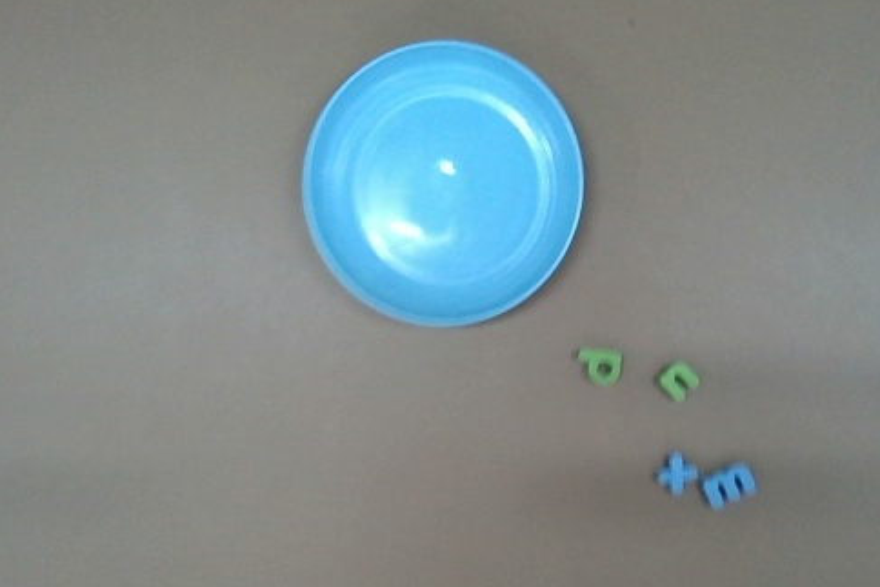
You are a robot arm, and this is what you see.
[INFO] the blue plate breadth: 0.198 metres
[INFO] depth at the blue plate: 0.520 metres
